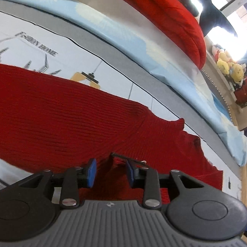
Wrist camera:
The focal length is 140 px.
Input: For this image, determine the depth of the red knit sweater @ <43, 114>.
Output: 17.6 cm
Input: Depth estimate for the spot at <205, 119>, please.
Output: 54.5 cm
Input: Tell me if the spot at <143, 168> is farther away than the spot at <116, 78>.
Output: No
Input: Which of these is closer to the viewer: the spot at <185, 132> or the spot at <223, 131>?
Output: The spot at <185, 132>
